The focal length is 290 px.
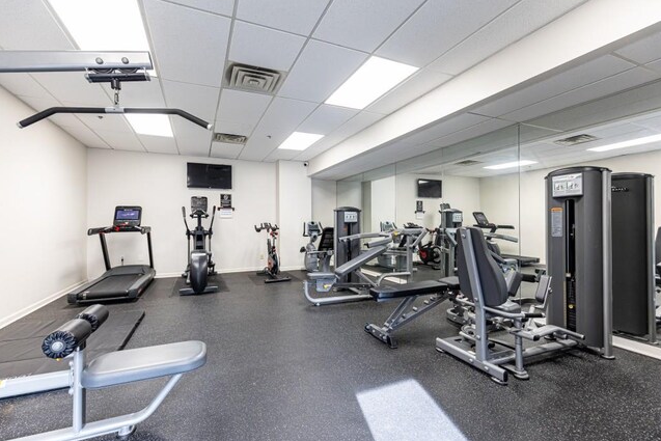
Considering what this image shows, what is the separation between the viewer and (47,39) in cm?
238

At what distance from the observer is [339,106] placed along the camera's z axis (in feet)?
12.5

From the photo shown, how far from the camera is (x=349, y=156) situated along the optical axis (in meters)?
5.33

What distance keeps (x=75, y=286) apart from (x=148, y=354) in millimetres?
5165

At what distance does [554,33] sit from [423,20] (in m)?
0.99

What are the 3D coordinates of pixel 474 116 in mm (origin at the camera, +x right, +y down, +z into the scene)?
(1702, -1225, 3399)

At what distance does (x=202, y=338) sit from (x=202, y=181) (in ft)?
14.9

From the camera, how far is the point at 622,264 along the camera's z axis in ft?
9.55

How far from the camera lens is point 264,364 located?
2.46 meters

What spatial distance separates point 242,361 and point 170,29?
2.81 m

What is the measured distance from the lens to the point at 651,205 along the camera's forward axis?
109 inches

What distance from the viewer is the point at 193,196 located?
6.68 metres

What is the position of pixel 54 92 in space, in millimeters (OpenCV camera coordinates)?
(-3188, -1475, 3336)

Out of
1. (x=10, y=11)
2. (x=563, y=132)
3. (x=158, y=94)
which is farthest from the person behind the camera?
(x=563, y=132)

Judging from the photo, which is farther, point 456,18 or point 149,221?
point 149,221

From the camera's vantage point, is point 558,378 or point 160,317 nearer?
point 558,378

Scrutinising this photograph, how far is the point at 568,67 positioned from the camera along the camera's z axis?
223 centimetres

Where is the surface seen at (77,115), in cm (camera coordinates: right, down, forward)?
(-364, -151, 415)

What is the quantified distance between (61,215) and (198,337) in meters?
3.62

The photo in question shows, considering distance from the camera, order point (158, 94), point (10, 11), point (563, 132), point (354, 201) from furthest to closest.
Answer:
1. point (354, 201)
2. point (563, 132)
3. point (158, 94)
4. point (10, 11)

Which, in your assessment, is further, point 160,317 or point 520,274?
point 160,317

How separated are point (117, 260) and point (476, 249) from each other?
6781mm

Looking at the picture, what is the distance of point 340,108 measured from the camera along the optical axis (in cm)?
387
